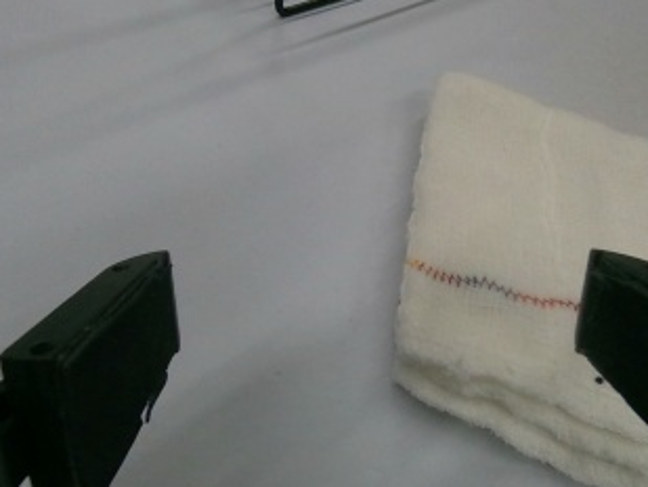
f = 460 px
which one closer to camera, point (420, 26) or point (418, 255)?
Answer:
point (418, 255)
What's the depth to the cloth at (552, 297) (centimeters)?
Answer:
13.7
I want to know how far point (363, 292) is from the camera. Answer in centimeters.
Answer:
15.1
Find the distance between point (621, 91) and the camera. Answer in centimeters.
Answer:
23.6
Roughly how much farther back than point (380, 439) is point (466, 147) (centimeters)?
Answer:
4.5
